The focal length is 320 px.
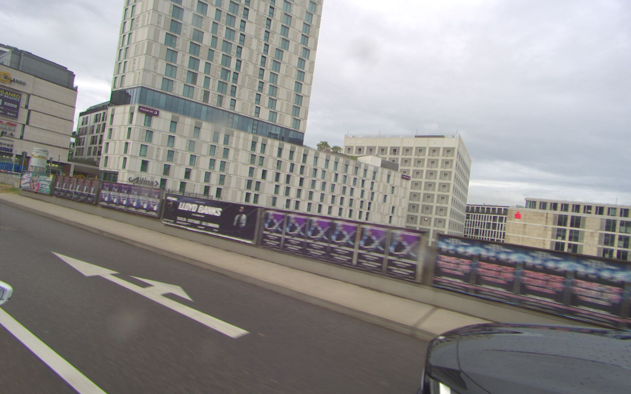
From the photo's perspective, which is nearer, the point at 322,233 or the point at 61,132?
the point at 322,233

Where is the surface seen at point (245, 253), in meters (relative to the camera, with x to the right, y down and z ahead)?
(-1.78, 1.14, 7.99)

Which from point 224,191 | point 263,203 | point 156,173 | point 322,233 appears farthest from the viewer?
point 263,203

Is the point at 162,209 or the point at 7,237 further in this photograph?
the point at 162,209

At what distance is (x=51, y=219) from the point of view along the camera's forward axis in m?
10.5

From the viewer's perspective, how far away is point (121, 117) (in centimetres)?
6610

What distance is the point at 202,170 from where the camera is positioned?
69702mm

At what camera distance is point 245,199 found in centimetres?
7462

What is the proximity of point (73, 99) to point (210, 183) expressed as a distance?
39.4 metres

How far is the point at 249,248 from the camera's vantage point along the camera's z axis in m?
7.96

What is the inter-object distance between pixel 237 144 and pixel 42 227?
66.5 metres

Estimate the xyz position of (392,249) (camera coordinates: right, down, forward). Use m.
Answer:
(1.41, 0.78, 6.03)

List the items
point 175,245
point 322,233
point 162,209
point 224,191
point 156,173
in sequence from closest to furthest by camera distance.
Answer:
point 322,233, point 175,245, point 162,209, point 156,173, point 224,191

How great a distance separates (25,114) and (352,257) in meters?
91.2

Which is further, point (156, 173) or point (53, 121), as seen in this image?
point (53, 121)

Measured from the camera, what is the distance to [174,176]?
6681 cm

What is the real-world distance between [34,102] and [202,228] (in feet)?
288

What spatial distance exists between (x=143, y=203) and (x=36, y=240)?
126 inches

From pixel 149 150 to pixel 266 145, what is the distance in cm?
2478

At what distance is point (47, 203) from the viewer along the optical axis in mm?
14194

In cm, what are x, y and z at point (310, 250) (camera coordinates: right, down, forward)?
(-13, 91, 695)

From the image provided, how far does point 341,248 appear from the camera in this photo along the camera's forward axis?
259 inches

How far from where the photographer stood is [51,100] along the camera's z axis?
73.0m
